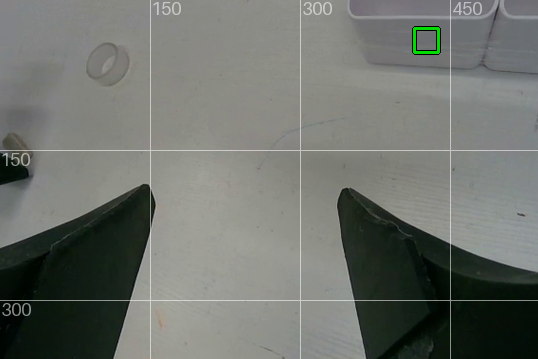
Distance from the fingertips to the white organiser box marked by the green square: 0.199 m.
